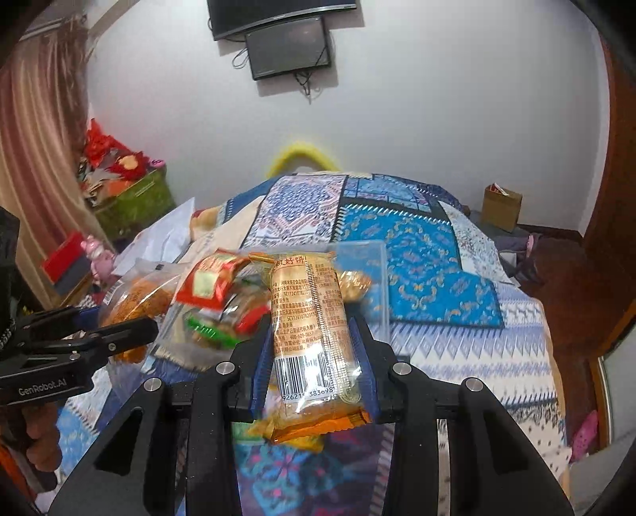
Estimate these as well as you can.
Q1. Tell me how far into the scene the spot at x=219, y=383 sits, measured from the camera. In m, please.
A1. ~0.07 m

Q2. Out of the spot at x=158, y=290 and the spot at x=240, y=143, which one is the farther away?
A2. the spot at x=240, y=143

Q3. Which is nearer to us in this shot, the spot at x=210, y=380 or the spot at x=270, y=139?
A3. the spot at x=210, y=380

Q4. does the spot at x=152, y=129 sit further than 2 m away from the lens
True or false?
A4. false

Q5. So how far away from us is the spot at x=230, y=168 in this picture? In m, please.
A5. ~1.38 m

